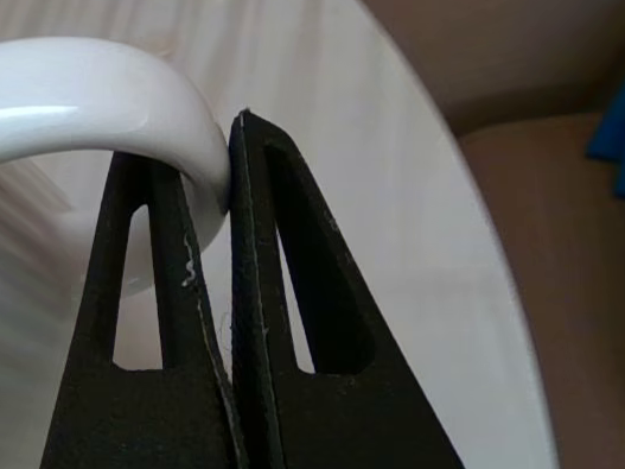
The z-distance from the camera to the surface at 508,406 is 0.192 m.
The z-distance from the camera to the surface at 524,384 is 0.194 m.
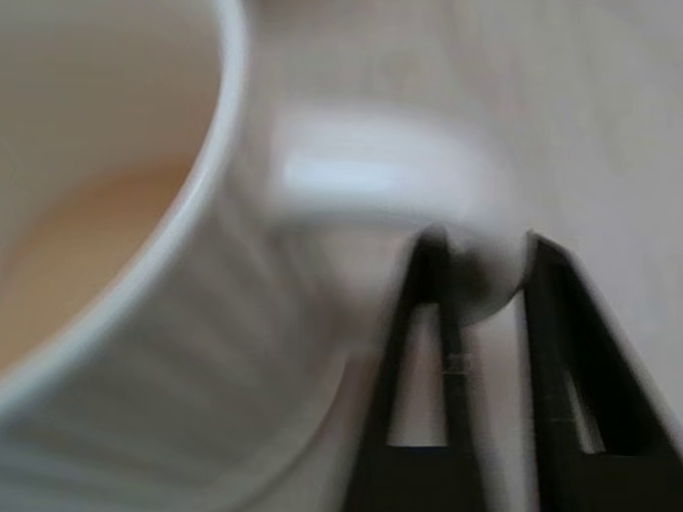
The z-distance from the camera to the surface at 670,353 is 0.136 m.
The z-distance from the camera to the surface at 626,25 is 0.182 m.
